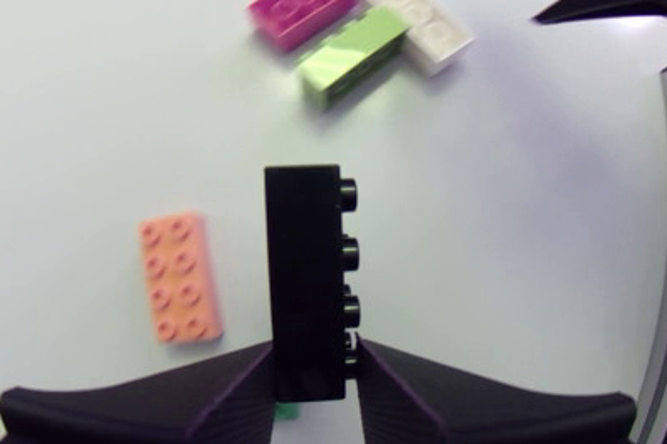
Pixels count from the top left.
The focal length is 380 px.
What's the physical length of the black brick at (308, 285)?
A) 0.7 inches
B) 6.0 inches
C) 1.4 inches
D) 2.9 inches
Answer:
D) 2.9 inches
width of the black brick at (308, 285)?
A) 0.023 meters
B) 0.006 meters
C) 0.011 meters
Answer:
A) 0.023 meters
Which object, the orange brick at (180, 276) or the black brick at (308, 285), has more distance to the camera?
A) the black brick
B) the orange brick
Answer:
B) the orange brick
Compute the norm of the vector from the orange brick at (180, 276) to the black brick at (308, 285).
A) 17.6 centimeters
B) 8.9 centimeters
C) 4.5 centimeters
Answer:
B) 8.9 centimeters
